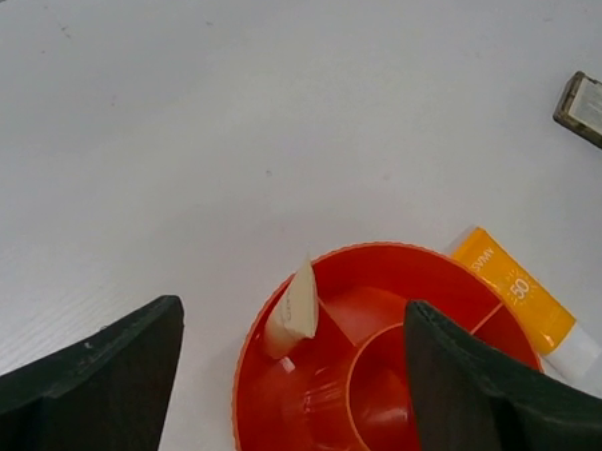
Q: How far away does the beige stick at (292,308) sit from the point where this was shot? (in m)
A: 0.186
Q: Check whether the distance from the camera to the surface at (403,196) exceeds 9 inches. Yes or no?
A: yes
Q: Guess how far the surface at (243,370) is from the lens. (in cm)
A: 23.1
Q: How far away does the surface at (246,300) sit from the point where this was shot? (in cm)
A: 32.4
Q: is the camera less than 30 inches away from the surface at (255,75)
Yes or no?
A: yes
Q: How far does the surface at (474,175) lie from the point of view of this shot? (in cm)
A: 38.9
